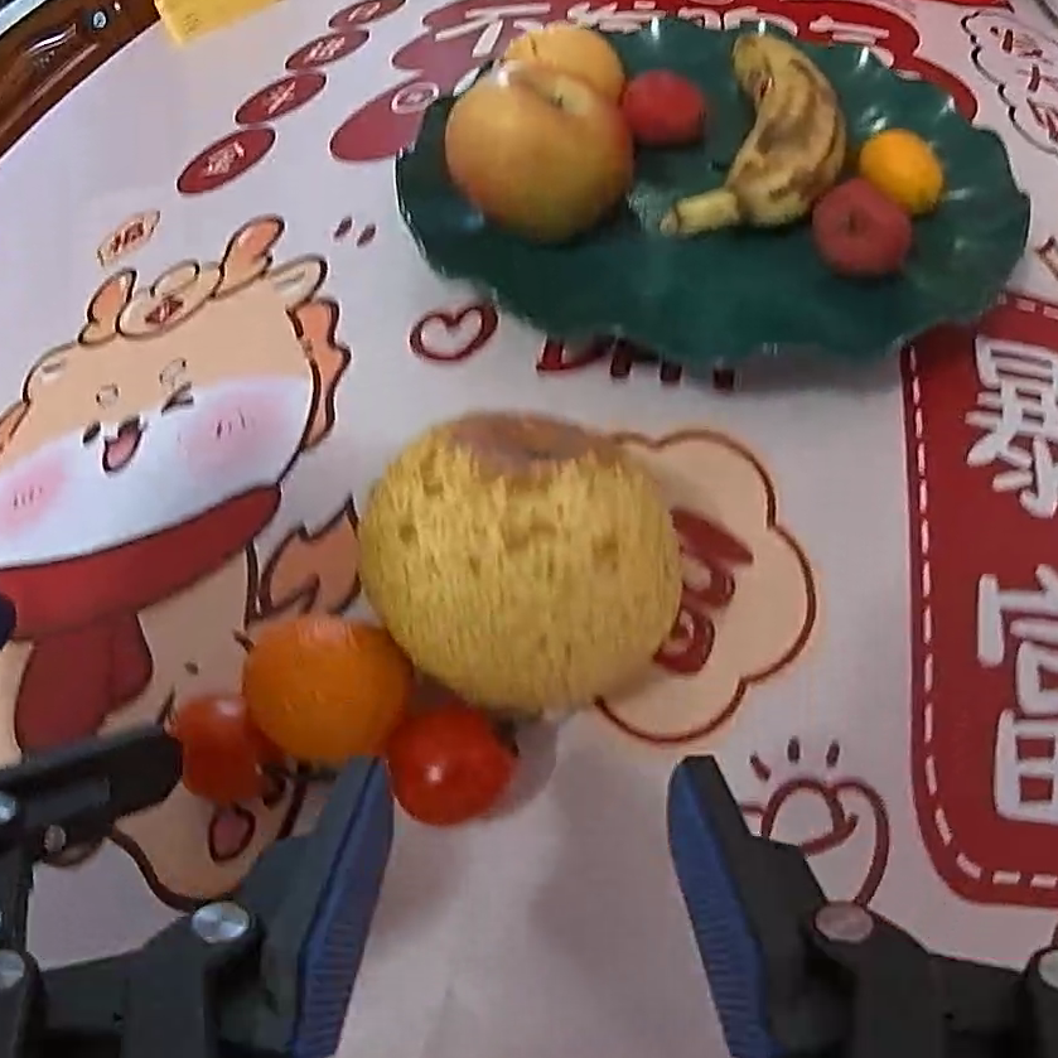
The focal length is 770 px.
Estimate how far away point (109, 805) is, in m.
0.126
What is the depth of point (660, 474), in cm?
21.2
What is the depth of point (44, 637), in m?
0.220
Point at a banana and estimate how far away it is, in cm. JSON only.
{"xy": [788, 164], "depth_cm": 22.3}
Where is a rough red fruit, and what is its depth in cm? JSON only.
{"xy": [662, 107], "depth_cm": 25.8}
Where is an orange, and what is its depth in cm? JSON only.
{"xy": [325, 687], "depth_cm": 15.9}
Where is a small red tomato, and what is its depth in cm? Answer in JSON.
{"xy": [452, 767], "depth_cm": 15.9}
